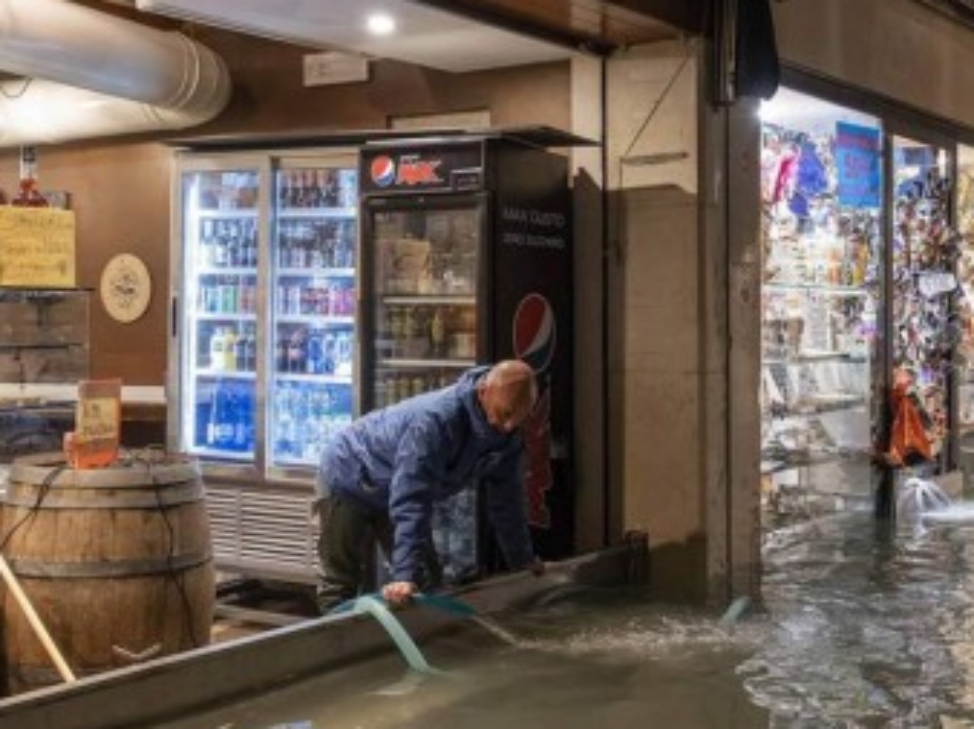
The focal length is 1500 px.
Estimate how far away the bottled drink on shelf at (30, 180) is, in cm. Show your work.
Opposite edges: (31, 146), (30, 206)
Actual size ≈ 37.9 cm
Apparent size = √((31 − 30)² + (206 − 146)²) = 60 px
Depth = focal length × actual size ÷ apparent size = 1500 × 37.9 ÷ 60 = 947.5 cm
